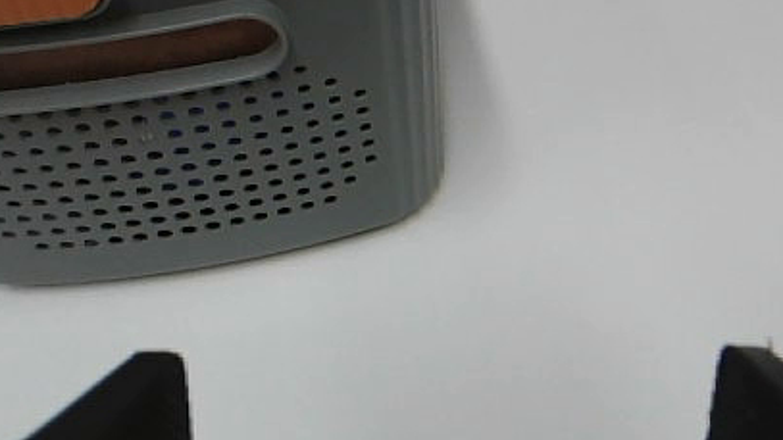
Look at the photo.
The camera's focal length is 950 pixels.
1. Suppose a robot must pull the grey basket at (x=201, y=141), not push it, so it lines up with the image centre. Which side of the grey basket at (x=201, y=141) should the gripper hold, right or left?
right
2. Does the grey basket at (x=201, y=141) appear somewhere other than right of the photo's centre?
yes
